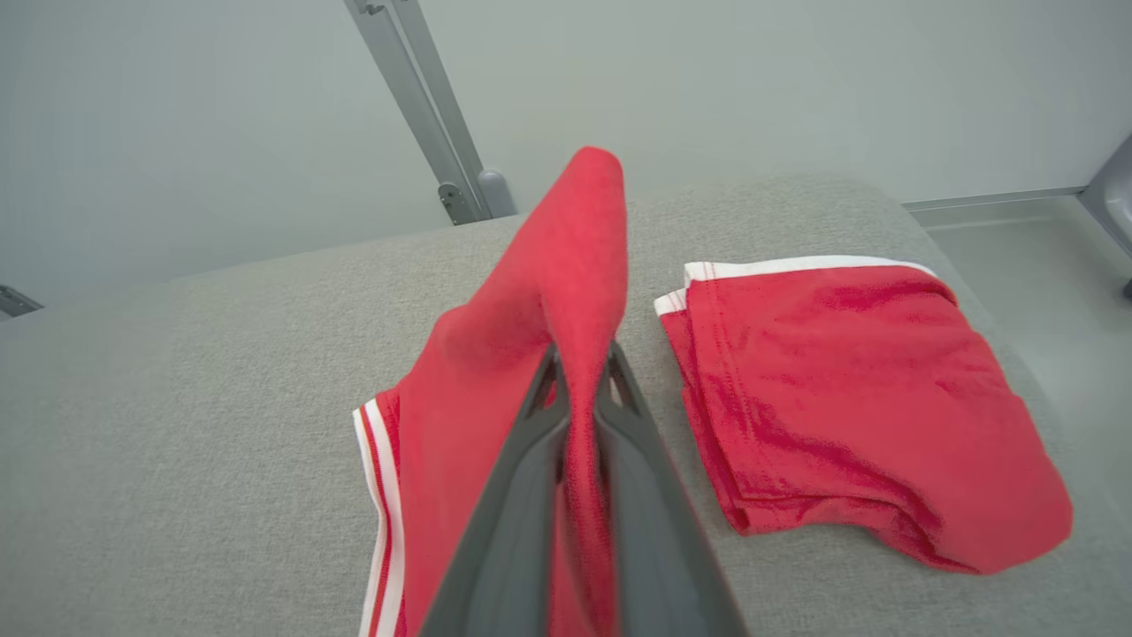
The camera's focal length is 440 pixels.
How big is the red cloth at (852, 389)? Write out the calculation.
Real size ≈ 15.8 cm
Opposite edges: (805, 257), (913, 556)
Size in pixels = √((913 - 805)² + (556 - 257)²) = 318 px
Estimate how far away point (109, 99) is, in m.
0.536
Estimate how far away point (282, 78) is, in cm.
53.0
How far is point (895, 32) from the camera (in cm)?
48.7
